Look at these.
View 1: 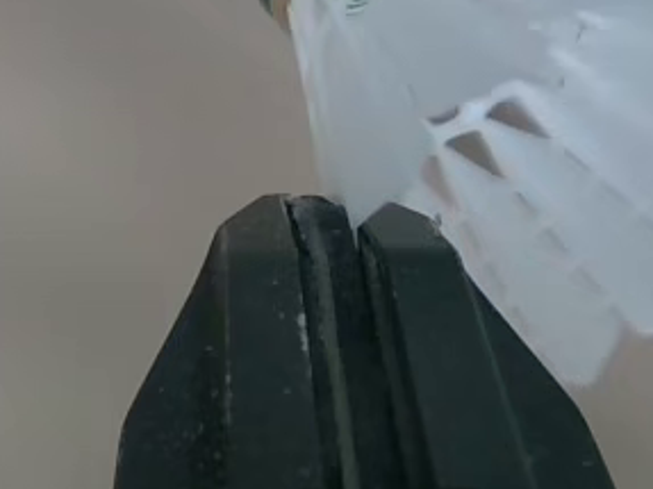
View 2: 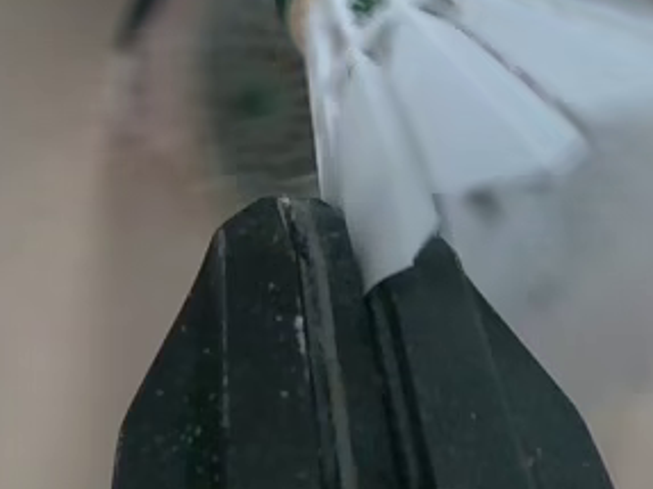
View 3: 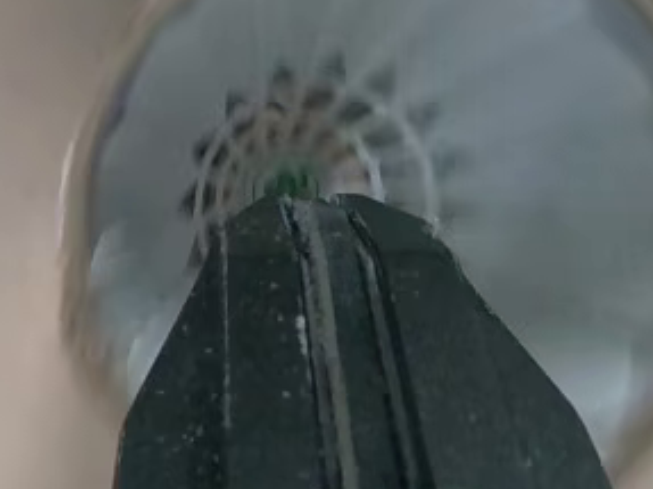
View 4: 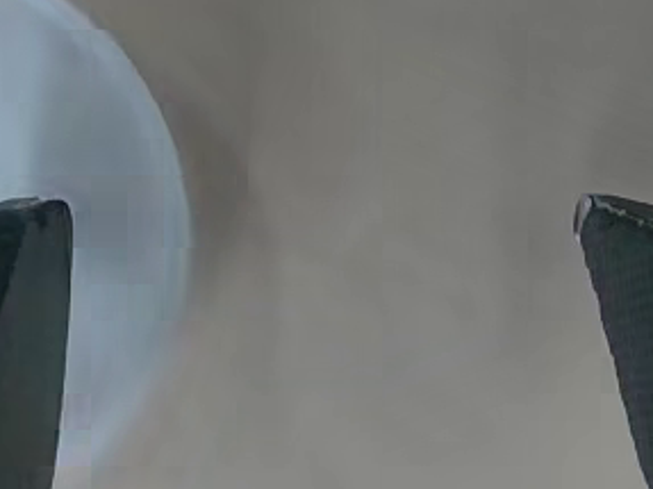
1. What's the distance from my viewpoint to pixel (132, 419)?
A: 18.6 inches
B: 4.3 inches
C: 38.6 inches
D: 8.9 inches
B
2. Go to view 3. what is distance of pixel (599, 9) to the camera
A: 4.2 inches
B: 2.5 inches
A
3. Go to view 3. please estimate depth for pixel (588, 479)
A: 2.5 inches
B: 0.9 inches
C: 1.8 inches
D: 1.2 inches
A
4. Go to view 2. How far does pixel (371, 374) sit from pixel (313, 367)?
0.2 inches
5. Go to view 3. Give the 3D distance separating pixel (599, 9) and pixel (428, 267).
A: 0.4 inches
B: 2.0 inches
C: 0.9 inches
B
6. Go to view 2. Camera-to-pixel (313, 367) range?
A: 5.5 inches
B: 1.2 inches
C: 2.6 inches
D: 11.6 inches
C
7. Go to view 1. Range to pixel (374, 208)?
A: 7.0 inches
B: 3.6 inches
B
